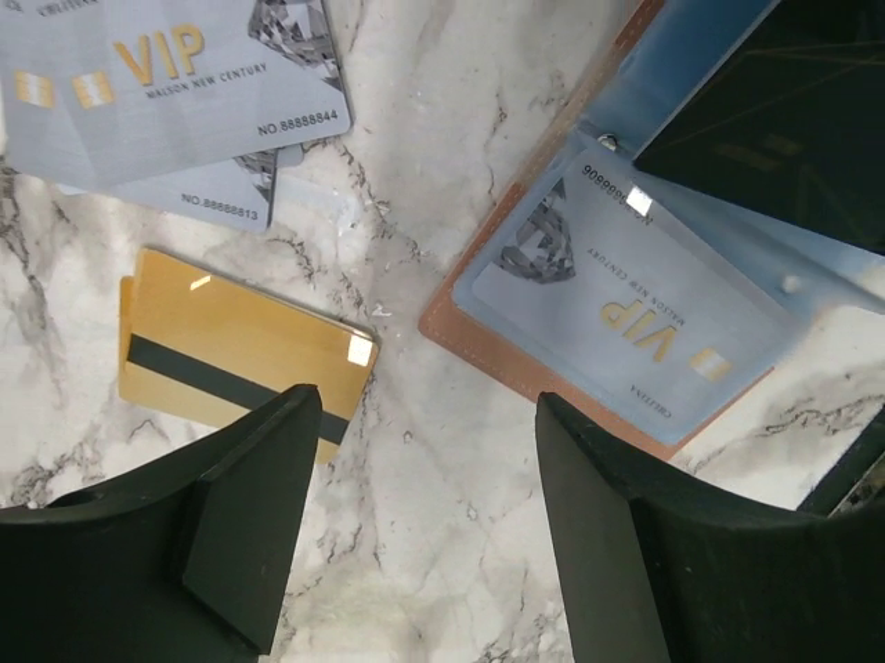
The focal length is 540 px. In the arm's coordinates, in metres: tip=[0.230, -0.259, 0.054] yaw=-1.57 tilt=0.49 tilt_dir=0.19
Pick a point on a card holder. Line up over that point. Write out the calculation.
Card holder: pixel (505, 352)
Spot straight below the gripper: (440, 343)
Gap right in the image ≈ 0.022 m
Gap up in the image ≈ -0.002 m
Image right, in the arm's axes = (cos(yaw), sin(yaw)) = (cos(-1.57), sin(-1.57)) = (0.001, -1.000)
Image up, in the arm's axes = (-sin(yaw), cos(yaw)) = (1.000, 0.001)
Move = gap right × image right + gap up × image up = 0.022 × (0.001, -1.000) + (-0.002) × (1.000, 0.001) = (-0.002, -0.022) m
New position = tip + move = (0.230, -0.259) + (-0.002, -0.022) = (0.228, -0.281) m
Length of the move = √((-0.002)² + (-0.022)²) = 0.022 m
Already lined up (within 0.02 m)? 0.022 ≥ 0.02, so no
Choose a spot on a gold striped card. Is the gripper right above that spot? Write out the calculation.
Gold striped card: pixel (237, 352)
Spot straight below the gripper: (440, 343)
Gap right in the image ≈ -0.074 m
Gap up in the image ≈ -0.005 m
Image right, in the arm's axes = (cos(yaw), sin(yaw)) = (cos(-1.57), sin(-1.57)) = (0.001, -1.000)
Image up, in the arm's axes = (-sin(yaw), cos(yaw)) = (1.000, 0.001)
Move = gap right × image right + gap up × image up = -0.074 × (0.001, -1.000) + (-0.005) × (1.000, 0.001) = (-0.005, 0.074) m
New position = tip + move = (0.230, -0.259) + (-0.005, 0.074) = (0.225, -0.185) m
Length of the move = √((-0.005)² + 0.074²) = 0.074 m
Lined up (within 0.02 m)? 0.074 ≥ 0.02, so no
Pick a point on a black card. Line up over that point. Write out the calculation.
Black card: pixel (788, 112)
Spot straight below the gripper: (440, 343)
Gap right in the image ≈ 0.075 m
Gap up in the image ≈ 0.075 m
Image right, in the arm's axes = (cos(yaw), sin(yaw)) = (cos(-1.57), sin(-1.57)) = (0.001, -1.000)
Image up, in the arm's axes = (-sin(yaw), cos(yaw)) = (1.000, 0.001)
Move = gap right × image right + gap up × image up = 0.075 × (0.001, -1.000) + 0.075 × (1.000, 0.001) = (0.075, -0.075) m
New position = tip + move = (0.230, -0.259) + (0.075, -0.075) = (0.305, -0.334) m
Length of the move = √(0.075² + (-0.075)²) = 0.106 m
Already lined up (within 0.02 m)? 0.106 ≥ 0.02, so no
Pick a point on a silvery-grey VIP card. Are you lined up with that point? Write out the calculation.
Silvery-grey VIP card: pixel (650, 311)
Spot straight below the gripper: (440, 343)
Gap right in the image ≈ 0.066 m
Gap up in the image ≈ 0.019 m
Image right, in the arm's axes = (cos(yaw), sin(yaw)) = (cos(-1.57), sin(-1.57)) = (0.001, -1.000)
Image up, in the arm's axes = (-sin(yaw), cos(yaw)) = (1.000, 0.001)
Move = gap right × image right + gap up × image up = 0.066 × (0.001, -1.000) + 0.019 × (1.000, 0.001) = (0.019, -0.066) m
New position = tip + move = (0.230, -0.259) + (0.019, -0.066) = (0.249, -0.325) m
Length of the move = √(0.019² + (-0.066)²) = 0.069 m
Lined up (within 0.02 m)? 0.069 ≥ 0.02, so no
